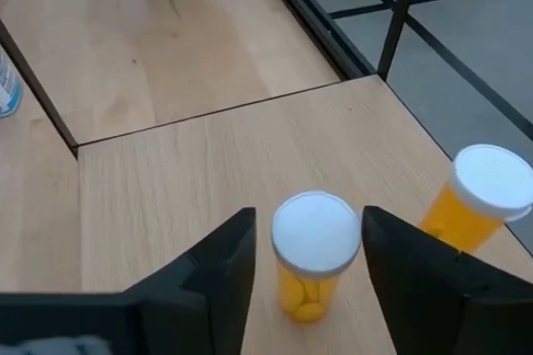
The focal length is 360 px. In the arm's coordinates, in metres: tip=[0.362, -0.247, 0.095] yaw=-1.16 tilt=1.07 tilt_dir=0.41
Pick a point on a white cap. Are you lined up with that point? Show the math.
White cap: pixel (315, 228)
Spot straight below the gripper: (309, 221)
Error right in the picture ≈ 0.000 m
Error up in the picture ≈ -0.007 m
Picture right, in the arm's axes = (cos(yaw), sin(yaw)) = (cos(-1.16), sin(-1.16)) = (0.399, -0.917)
Picture up, in the arm's axes = (-sin(yaw), cos(yaw)) = (0.917, 0.399)
Move = error right × picture right + error up × picture up = 0.000 × (0.399, -0.917) + (-0.007) × (0.917, 0.399) = (-0.006, -0.003) m
Target = tip + move = (0.362, -0.247) + (-0.006, -0.003) = (0.356, -0.250) m
Distance to move = √((-0.006)² + (-0.003)²) = 0.007 m
Lined up (within 0.02 m)? 0.007 < 0.02, so yes
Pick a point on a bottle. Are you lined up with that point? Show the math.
Bottle: pixel (488, 194)
Spot straight below the gripper: (309, 221)
Error right in the picture ≈ 0.057 m
Error up in the picture ≈ 0.007 m
Picture right, in the arm's axes = (cos(yaw), sin(yaw)) = (cos(-1.16), sin(-1.16)) = (0.399, -0.917)
Picture up, in the arm's axes = (-sin(yaw), cos(yaw)) = (0.917, 0.399)
Move = error right × picture right + error up × picture up = 0.057 × (0.399, -0.917) + 0.007 × (0.917, 0.399) = (0.029, -0.049) m
Target = tip + move = (0.362, -0.247) + (0.029, -0.049) = (0.391, -0.296) m
Distance to move = √(0.029² + (-0.049)²) = 0.057 m
Lined up (within 0.02 m)? 0.057 ≥ 0.02, so no
